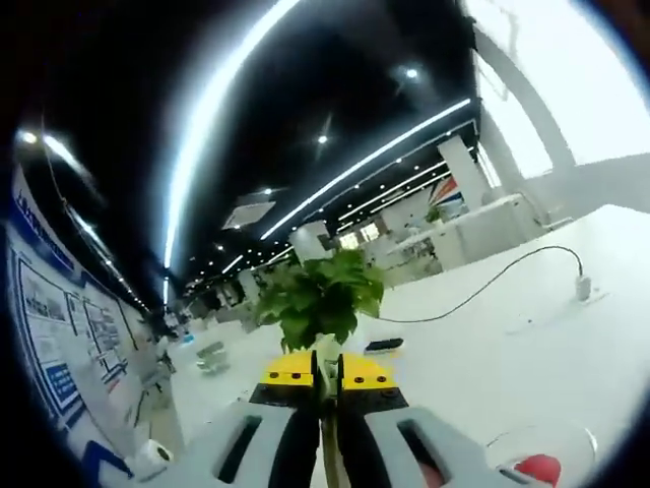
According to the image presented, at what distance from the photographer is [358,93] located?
2.351 meters

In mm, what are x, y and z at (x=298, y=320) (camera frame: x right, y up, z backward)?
(-85, -147, -432)

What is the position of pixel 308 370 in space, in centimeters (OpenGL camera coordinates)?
(-1.3, -5.3, -8.4)

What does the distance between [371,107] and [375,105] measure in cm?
7.2

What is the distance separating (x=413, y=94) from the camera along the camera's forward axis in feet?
8.397

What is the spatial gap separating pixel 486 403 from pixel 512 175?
4.891 metres

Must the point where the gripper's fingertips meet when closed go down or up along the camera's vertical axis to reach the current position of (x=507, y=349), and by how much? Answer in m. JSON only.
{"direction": "down", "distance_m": 0.136}

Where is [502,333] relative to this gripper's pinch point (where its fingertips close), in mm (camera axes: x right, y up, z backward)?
(343, -124, -212)

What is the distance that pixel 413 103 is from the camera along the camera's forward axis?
278.6cm

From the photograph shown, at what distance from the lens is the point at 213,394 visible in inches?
22.92

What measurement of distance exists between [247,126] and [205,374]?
2621 millimetres

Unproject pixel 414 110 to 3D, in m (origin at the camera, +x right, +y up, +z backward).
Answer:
(1.324, 2.430, -2.977)

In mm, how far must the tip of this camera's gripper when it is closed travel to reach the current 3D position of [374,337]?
599

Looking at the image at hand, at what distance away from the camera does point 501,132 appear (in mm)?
2655

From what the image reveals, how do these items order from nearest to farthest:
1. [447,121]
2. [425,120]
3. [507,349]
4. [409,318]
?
[507,349] → [409,318] → [425,120] → [447,121]

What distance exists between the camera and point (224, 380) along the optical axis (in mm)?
708

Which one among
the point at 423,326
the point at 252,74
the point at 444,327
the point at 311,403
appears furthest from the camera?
the point at 252,74

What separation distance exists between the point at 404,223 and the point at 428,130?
2385 millimetres

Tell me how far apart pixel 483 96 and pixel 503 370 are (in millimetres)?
4289

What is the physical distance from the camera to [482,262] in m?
0.816

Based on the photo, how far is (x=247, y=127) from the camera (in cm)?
220.5

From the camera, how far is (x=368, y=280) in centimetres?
51.1

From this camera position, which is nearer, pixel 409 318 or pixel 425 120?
pixel 409 318

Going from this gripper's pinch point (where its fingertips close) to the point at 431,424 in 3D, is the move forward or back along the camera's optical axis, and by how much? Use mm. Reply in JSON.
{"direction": "back", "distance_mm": 81}

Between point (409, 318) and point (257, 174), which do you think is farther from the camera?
point (257, 174)

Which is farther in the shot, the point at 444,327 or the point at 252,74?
the point at 252,74

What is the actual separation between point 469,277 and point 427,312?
10.51 inches
